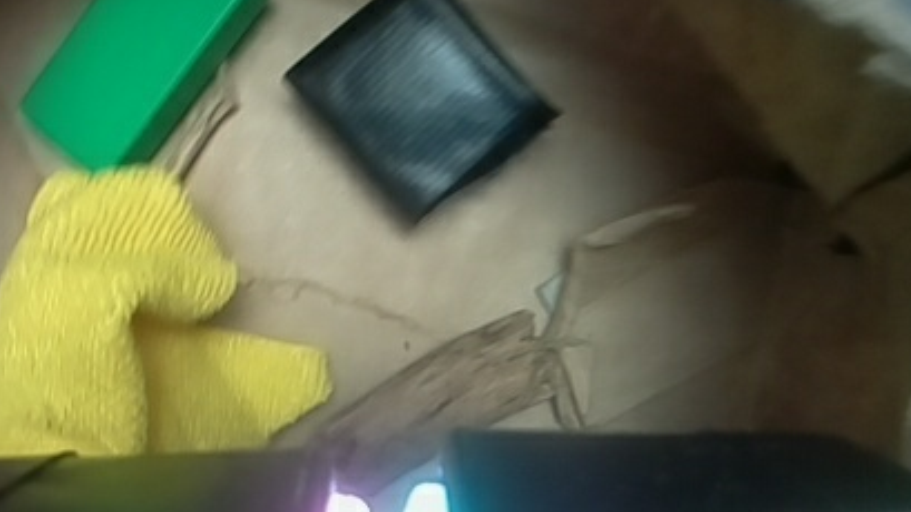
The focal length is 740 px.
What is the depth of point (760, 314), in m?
0.176
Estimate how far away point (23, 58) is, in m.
0.184
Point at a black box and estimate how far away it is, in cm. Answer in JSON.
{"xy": [422, 87], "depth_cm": 16.5}
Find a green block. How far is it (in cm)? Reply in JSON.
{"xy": [143, 32], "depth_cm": 16.8}
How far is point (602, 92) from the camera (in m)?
0.181
